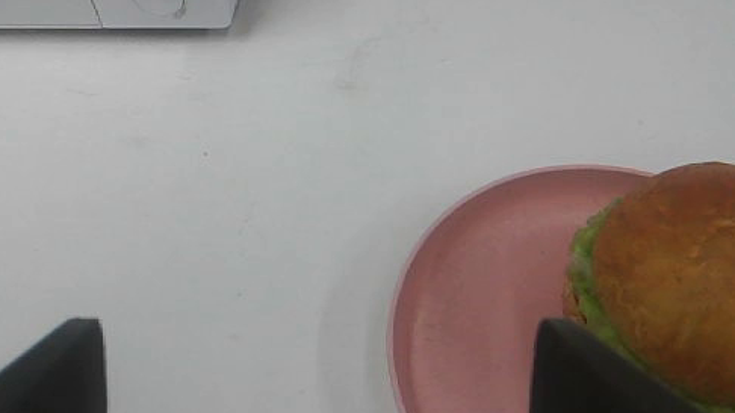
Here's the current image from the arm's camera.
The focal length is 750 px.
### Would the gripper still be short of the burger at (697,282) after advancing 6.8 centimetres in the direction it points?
Yes

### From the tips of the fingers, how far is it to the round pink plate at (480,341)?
26.9 centimetres.

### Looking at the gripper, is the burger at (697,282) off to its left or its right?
Confirmed: right.

